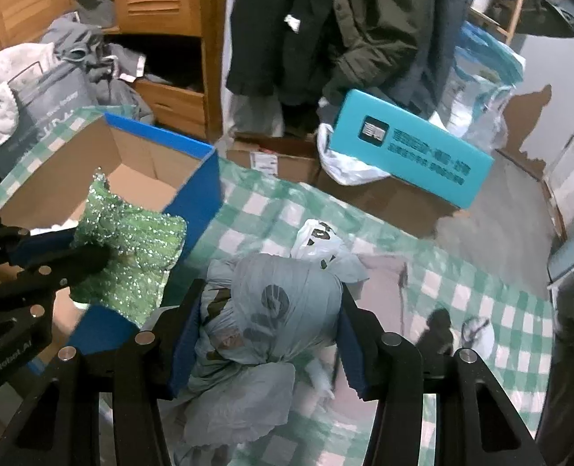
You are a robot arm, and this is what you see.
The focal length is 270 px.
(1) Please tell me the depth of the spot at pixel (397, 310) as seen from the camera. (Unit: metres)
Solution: around 0.294 m
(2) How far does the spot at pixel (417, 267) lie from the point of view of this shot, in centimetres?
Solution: around 36.3 cm
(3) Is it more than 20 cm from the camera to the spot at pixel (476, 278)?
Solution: yes
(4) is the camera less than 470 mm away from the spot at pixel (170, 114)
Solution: no
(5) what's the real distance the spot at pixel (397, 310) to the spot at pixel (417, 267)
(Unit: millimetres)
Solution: around 99 mm
